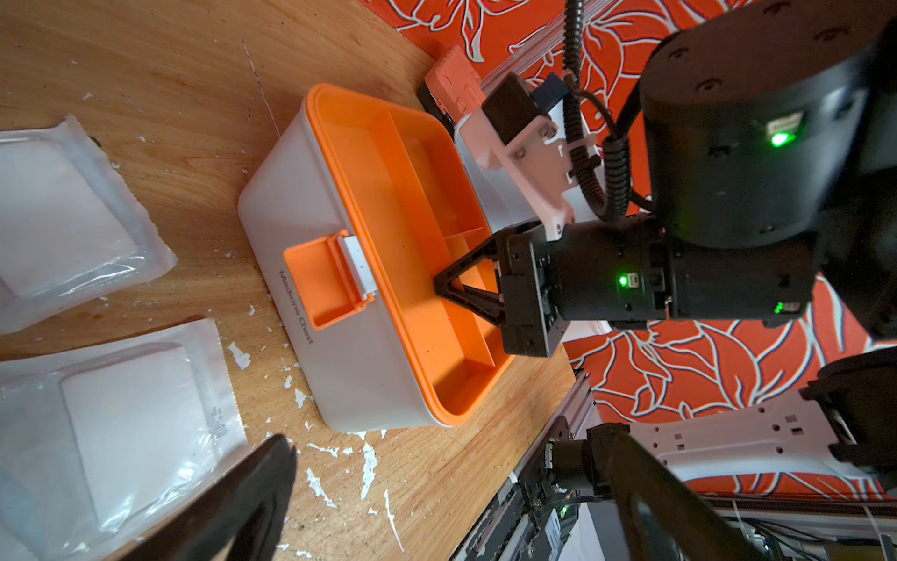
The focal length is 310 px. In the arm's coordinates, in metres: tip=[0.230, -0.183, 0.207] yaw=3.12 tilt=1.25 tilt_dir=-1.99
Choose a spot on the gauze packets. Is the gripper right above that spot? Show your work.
Gauze packets: pixel (122, 437)
Where the gripper would land: (225, 474)
Gap right in the picture: about -0.056 m
Gap up in the picture: about 0.014 m
Picture right, in the arm's axes = (cos(yaw), sin(yaw)) = (cos(3.12), sin(3.12)) = (-1.000, 0.022)
Picture up, in the arm's axes = (-sin(yaw), cos(yaw)) = (-0.022, -1.000)
Move = gap right * picture right + gap up * picture up = -0.056 * (-1.000, 0.022) + 0.014 * (-0.022, -1.000) = (0.056, -0.015) m
New position = tip + move = (0.230, -0.183) + (0.056, -0.015) = (0.286, -0.198) m
Length of the move = sqrt(0.056^2 + (-0.015)^2) = 0.058 m
Lined up (within 0.02 m)? 0.058 >= 0.02, so no
